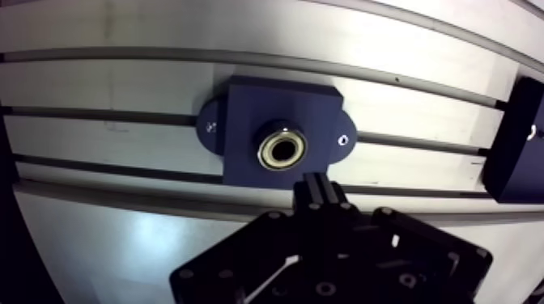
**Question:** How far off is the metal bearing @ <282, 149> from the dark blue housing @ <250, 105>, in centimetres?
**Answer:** around 3.6 centimetres

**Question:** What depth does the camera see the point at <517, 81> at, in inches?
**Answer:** around 8.3 inches

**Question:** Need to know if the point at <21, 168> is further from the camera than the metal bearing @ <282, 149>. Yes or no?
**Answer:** yes

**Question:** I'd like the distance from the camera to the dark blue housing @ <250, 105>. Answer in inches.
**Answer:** around 7.8 inches

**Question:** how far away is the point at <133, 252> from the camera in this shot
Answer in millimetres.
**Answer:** around 276 millimetres

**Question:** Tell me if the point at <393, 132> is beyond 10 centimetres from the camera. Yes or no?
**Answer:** yes

